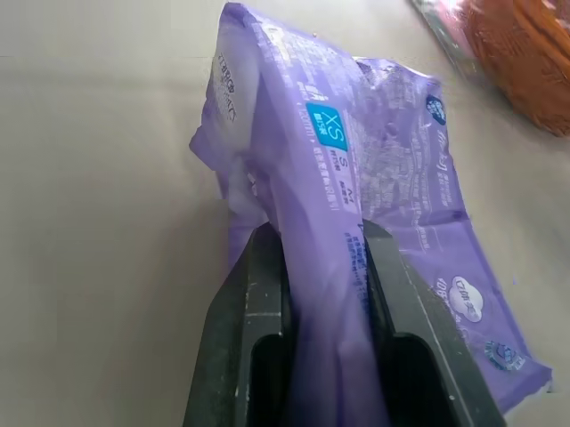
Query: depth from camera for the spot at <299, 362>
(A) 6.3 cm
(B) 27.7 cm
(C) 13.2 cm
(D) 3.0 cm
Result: A
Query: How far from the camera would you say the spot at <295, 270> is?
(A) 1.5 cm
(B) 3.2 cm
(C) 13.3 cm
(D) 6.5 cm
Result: D
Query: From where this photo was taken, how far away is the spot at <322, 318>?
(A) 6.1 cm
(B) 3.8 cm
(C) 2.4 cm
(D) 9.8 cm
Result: A
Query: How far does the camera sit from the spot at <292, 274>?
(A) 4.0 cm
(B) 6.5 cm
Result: B
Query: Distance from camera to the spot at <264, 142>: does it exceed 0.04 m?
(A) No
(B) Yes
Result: B
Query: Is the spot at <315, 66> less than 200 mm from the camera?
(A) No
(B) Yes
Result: B
